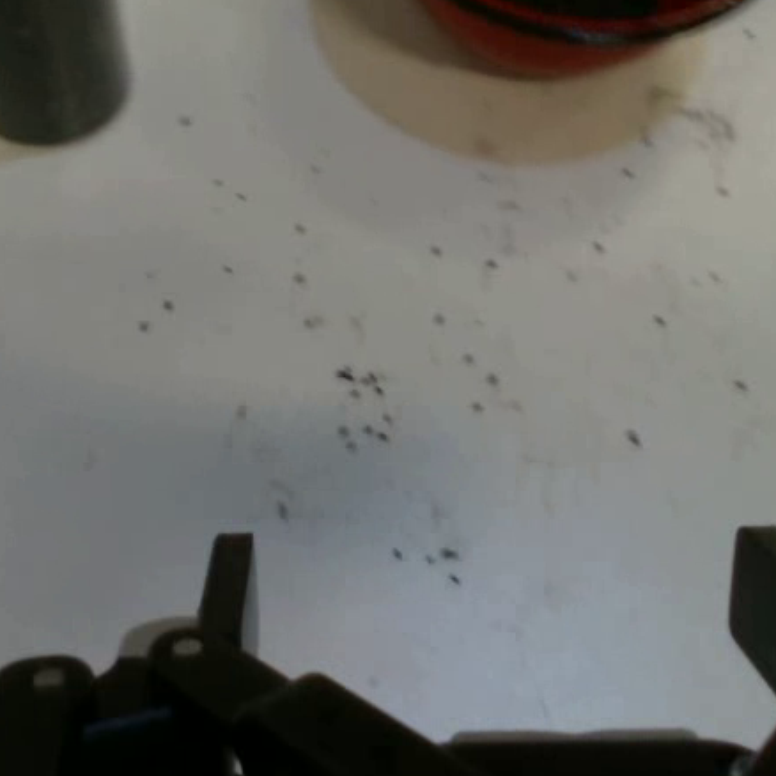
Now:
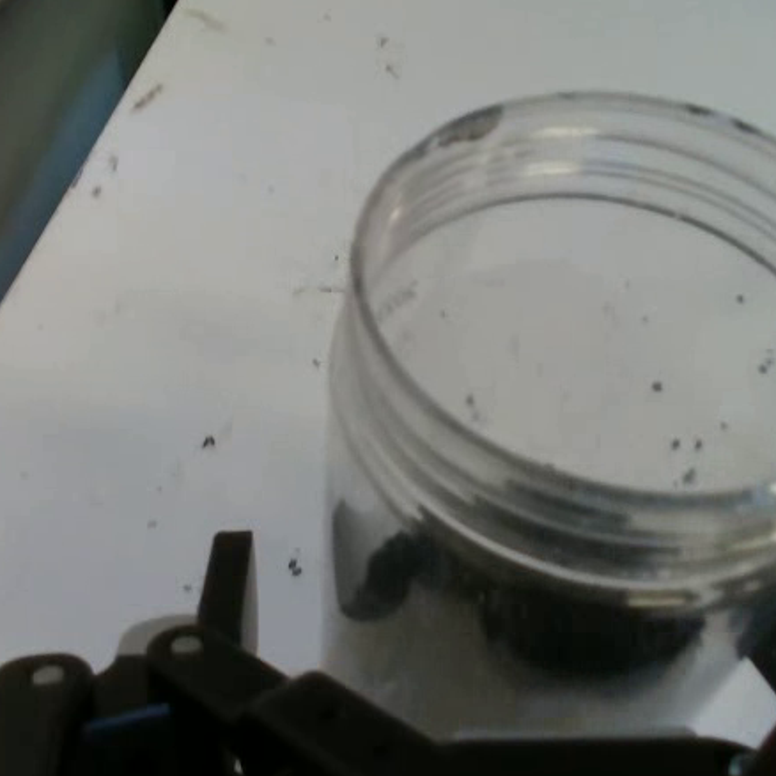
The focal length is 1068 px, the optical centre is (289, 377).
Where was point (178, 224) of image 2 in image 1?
out of view
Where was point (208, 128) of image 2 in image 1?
out of view
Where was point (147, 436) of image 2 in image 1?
out of view
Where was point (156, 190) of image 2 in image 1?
out of view
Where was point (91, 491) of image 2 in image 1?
out of view
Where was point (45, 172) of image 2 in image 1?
out of view
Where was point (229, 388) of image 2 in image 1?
out of view
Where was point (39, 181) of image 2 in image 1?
out of view
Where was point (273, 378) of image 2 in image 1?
out of view
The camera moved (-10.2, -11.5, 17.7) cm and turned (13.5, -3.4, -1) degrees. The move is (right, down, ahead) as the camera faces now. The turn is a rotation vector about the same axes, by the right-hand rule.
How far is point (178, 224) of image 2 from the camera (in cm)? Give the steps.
In image 1: out of view, so can't triangulate
Depth ≈ 38.0 cm
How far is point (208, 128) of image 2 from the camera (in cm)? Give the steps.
In image 1: out of view, so can't triangulate
Depth ≈ 41.0 cm
